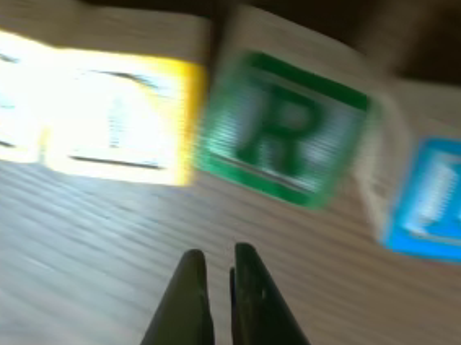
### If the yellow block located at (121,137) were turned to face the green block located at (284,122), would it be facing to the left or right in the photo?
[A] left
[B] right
[B] right

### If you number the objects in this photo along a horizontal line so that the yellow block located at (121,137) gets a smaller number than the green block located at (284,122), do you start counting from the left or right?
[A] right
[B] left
[B] left

